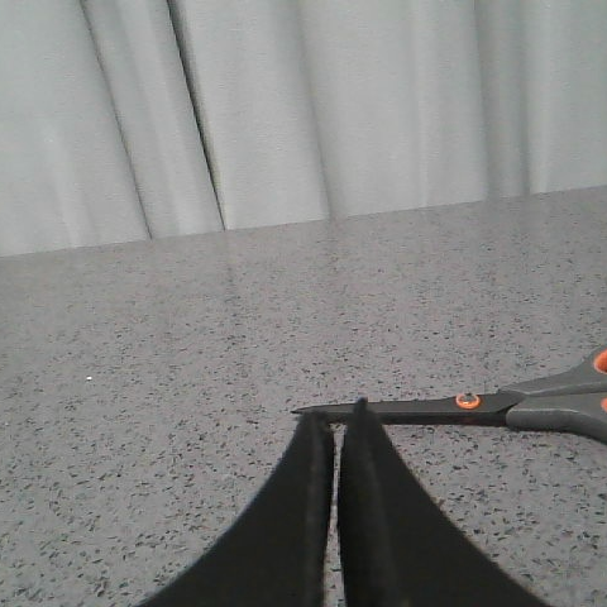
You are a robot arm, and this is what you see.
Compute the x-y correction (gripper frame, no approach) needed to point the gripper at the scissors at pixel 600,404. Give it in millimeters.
right: 113 and down: 71

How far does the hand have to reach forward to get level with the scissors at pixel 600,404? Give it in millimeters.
131

